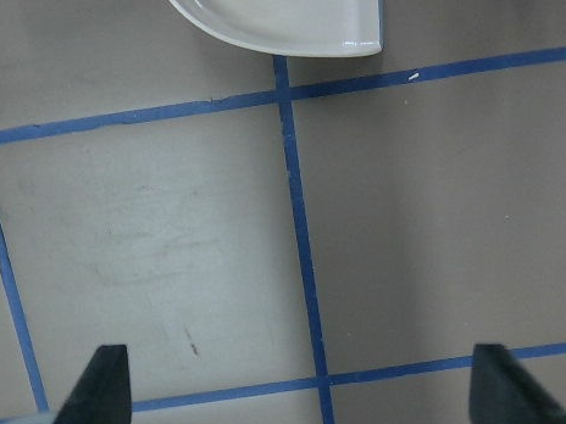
1. Checking: how far is pixel (170, 152) from my camera right now?
0.433 metres
2. What distance is pixel (471, 258) from the camera at?
0.461 metres
3. Compute the depth of pixel (60, 235) in camera coordinates.
0.444 metres
4. How far into the scene is pixel (429, 145), counting from the camera?
0.440 metres
5. Kindly provide the distance between pixel (349, 155) and pixel (60, 235).
0.235 metres
6. From this vantage point, how far off is pixel (279, 240)?
0.452 metres
7. Give me the depth of pixel (215, 135).
0.431 metres
